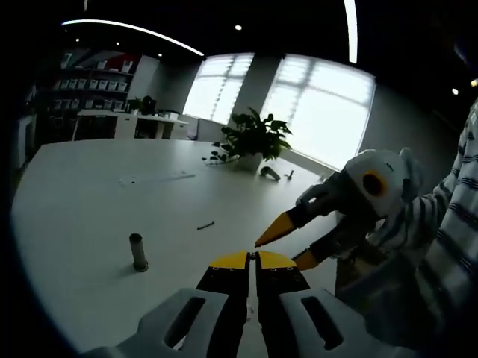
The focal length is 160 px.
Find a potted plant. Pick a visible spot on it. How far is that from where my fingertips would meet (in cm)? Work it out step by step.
Where the fingertips would meet: at (253, 257), depth ≈ 11.6 cm
Potted plant: at (256, 139), depth ≈ 86.3 cm
Forward = object depth − fingertip depth = 86.3 − 11.6 = 74.7 cm
Right of the fingertips ≈ 3.6 cm
Down from the fingertips ≈ -29.9 cm
Distance = √(forward² + right² + down²) = √(74.7² + 3.6² + (-29.9)²) = 80.5 cm
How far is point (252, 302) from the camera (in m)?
0.199
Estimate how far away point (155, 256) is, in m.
0.216
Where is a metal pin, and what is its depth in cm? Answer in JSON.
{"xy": [140, 264], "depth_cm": 17.2}
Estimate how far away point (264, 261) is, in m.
0.092
